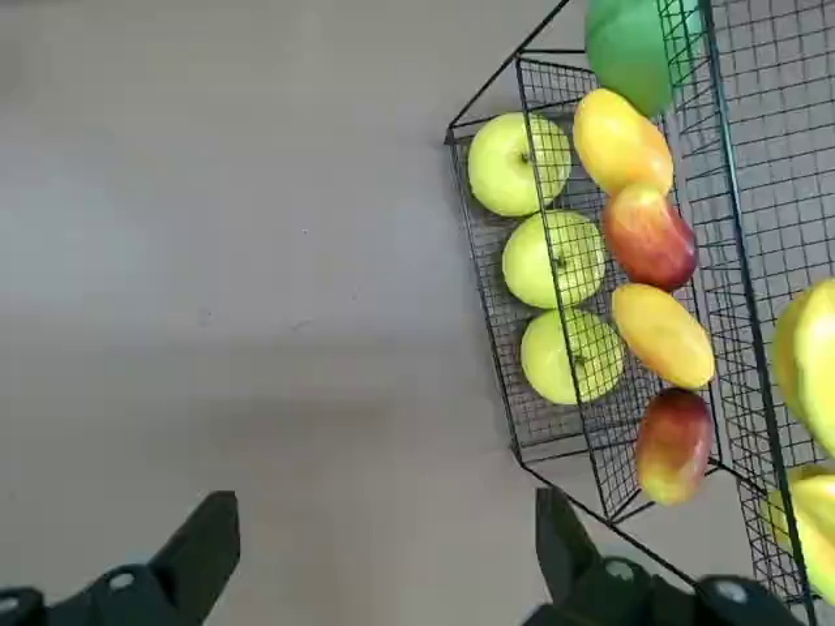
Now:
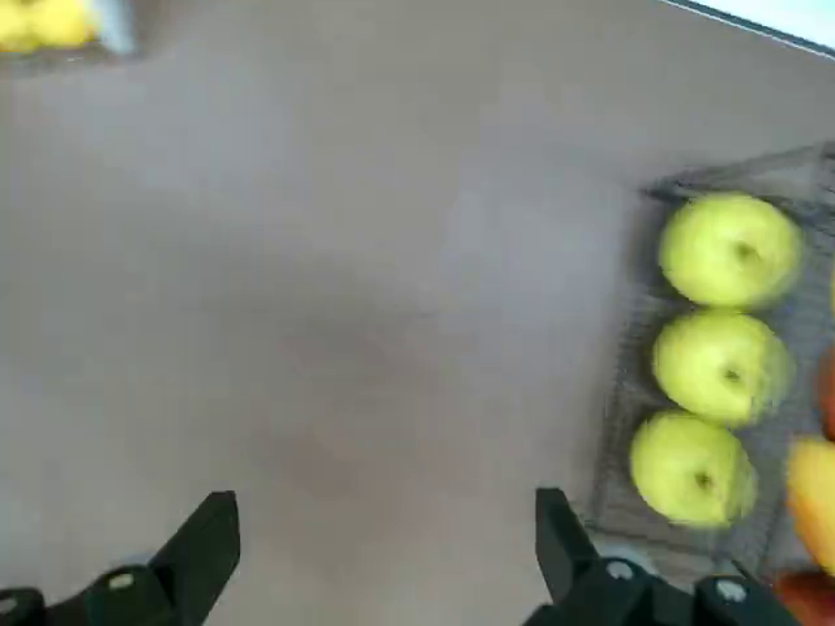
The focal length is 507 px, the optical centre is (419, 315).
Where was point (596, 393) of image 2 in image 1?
[476, 327]
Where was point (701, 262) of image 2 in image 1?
[497, 181]
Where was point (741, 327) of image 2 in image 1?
[553, 219]
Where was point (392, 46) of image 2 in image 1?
[175, 102]
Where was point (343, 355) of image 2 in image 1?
[247, 388]
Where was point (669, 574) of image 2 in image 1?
[603, 454]
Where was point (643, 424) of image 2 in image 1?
[524, 337]
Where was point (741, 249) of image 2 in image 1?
[521, 157]
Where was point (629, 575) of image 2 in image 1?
on the gripper
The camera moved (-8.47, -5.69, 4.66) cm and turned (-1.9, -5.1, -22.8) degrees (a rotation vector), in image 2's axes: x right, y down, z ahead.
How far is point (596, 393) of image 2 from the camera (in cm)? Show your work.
Match in image 1: (476, 327)
Lens distortion: small
Corrected for the turn = (476, 327) rotated by (1.9, 5.1, 22.8) degrees = (515, 341)
Parallax in x = 515 - 596 = -81 px
Pixels from centre = 515 - 419 = 96 px
Depth = (focal length · move right - pixels from centre · move ahead) / parallax = (507 · (-8.47) - 96 · 4.66) / (-81) = (-4294.29 - 447.36) / (-81) = -4741.65 / (-81) = 58.5 cm
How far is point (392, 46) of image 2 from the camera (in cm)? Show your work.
Match in image 1: (175, 102)
Lens distortion: small
Corrected for the turn = (175, 102) rotated by (1.9, 5.1, 22.8) degrees = (326, 20)
Parallax in x = 326 - 392 = -66 px
Pixels from centre = 326 - 419 = -93 px
Depth = (focal length · move right - pixels from centre · move ahead) / parallax = (507 · (-8.47) - (-93) · 4.66) / (-66) = (-4294.29 - (-433.38)) / (-66) = -3860.91 / (-66) = 58.5 cm
